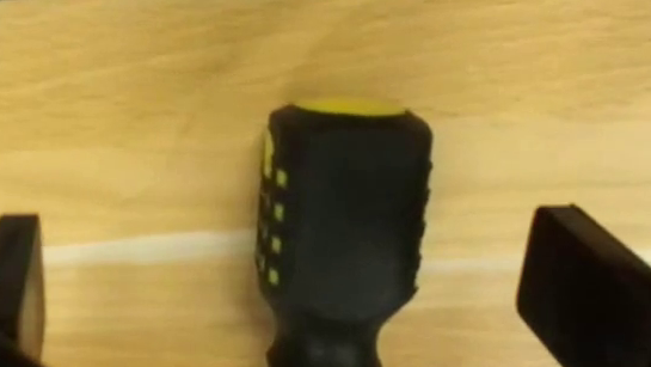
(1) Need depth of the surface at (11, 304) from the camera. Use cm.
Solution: 11.5
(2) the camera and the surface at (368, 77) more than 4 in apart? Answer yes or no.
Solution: yes
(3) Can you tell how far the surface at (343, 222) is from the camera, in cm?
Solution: 17.7
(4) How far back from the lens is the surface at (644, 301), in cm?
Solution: 13.0
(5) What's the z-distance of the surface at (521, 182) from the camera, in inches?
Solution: 8.4
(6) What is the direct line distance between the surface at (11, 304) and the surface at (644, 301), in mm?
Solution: 87
